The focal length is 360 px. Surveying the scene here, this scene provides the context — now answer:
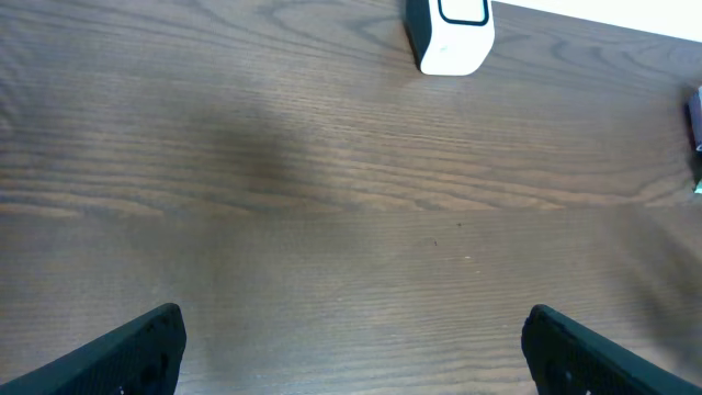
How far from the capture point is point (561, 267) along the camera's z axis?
15.93 inches

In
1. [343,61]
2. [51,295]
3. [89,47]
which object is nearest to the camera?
[51,295]

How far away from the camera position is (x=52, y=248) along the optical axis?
27.0 centimetres

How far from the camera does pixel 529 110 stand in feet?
1.598

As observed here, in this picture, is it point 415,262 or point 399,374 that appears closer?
point 399,374

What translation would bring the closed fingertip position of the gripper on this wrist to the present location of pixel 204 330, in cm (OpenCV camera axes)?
(-11.7, 7.1, 18.5)

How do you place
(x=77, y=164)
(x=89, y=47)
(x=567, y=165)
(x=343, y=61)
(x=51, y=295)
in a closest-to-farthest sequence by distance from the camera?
(x=51, y=295)
(x=77, y=164)
(x=89, y=47)
(x=343, y=61)
(x=567, y=165)

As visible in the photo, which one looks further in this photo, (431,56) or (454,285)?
(431,56)

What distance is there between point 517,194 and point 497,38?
0.254m

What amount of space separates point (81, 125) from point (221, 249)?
0.165 m

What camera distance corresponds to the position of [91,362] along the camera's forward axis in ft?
0.208

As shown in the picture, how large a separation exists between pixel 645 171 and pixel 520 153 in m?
0.221

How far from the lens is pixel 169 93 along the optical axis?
345 millimetres

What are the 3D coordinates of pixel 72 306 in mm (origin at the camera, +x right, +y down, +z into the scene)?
(-207, 80, 260)

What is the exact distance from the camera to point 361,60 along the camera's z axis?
1.420 ft

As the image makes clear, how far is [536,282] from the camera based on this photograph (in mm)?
387

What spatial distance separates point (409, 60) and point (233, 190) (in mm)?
280

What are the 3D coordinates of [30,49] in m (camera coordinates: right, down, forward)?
(-0.295, -0.135, 0.321)

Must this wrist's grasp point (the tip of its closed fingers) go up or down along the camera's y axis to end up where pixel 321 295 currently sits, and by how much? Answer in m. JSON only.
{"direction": "down", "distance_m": 0.052}

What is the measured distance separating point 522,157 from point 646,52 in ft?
1.395

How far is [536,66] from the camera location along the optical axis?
529 mm

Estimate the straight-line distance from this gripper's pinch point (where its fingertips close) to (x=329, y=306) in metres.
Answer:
0.229

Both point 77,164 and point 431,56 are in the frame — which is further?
point 431,56

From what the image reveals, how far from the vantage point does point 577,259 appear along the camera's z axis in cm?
41.5

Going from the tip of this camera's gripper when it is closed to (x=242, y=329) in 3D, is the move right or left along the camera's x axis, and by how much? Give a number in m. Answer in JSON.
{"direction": "left", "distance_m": 0.089}

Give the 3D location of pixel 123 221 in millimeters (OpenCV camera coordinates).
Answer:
(-190, 19, 292)

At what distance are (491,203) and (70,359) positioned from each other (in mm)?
405
